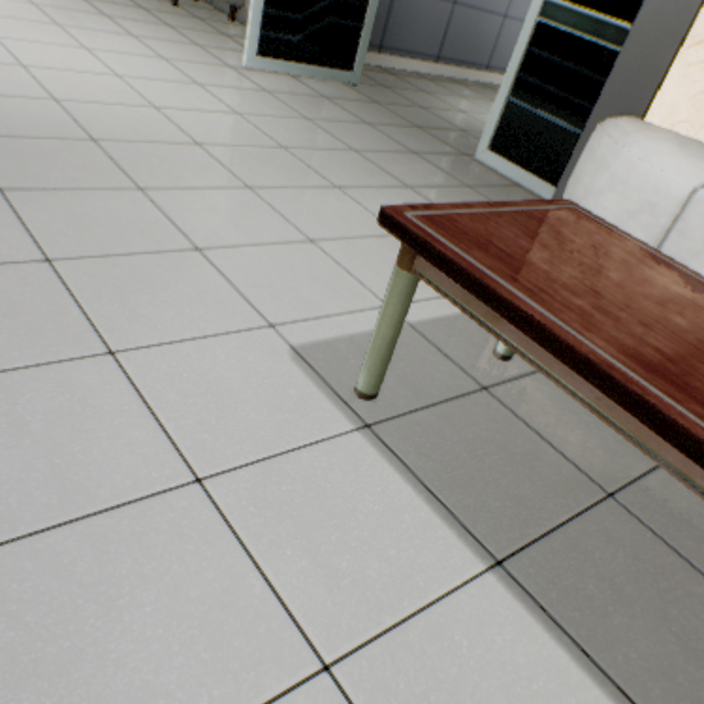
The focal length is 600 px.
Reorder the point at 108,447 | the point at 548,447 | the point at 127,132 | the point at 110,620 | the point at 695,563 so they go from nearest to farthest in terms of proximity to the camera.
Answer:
the point at 110,620, the point at 108,447, the point at 695,563, the point at 548,447, the point at 127,132

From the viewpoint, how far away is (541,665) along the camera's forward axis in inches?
44.9

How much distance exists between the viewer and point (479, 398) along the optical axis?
1883mm

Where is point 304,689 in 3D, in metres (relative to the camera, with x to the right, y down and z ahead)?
(-0.08, 0.59, 0.98)

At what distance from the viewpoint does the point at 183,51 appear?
4.59 metres

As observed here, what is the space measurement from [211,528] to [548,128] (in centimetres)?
354

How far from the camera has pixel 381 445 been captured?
1.58 meters

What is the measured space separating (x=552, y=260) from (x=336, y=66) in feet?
13.6

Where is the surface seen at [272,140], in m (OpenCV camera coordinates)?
(-0.44, -1.13, 3.46)

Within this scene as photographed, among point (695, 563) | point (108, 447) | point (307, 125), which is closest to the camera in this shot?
point (108, 447)

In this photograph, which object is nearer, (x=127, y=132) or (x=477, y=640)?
(x=477, y=640)

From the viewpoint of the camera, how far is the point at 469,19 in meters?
6.68

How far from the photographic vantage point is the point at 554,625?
1.23 metres

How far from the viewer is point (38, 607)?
39.1 inches

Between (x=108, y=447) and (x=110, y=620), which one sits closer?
(x=110, y=620)

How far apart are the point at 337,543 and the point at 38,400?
77 centimetres

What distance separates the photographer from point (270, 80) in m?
4.60

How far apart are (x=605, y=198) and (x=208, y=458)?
86.0 inches

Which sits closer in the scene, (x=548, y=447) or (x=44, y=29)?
(x=548, y=447)

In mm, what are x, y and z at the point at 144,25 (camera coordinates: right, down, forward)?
(-1593, -2459, 4949)

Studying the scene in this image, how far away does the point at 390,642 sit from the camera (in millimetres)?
1100

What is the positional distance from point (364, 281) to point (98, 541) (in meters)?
1.47

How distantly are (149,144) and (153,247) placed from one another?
103 centimetres
